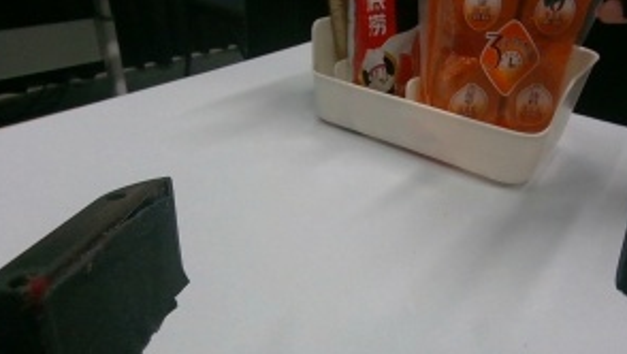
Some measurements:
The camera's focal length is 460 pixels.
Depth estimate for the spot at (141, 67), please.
Around 2.43 m.
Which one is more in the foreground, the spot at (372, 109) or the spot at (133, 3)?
The spot at (372, 109).
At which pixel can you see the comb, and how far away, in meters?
Not visible.
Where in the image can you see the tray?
(438, 137)
